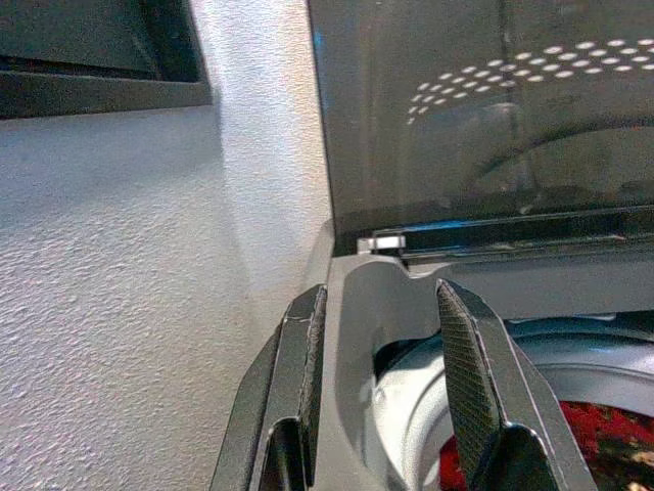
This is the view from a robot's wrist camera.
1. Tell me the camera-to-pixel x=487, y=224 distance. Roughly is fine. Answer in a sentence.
Pixel x=487, y=224 appears at a camera distance of 15 inches.
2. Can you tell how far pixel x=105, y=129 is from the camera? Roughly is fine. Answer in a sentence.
The depth of pixel x=105, y=129 is 12 inches.
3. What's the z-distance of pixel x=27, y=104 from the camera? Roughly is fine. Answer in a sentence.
Pixel x=27, y=104 is at a depth of 9 inches.
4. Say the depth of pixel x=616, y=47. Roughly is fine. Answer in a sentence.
Pixel x=616, y=47 appears at a camera distance of 14 inches.
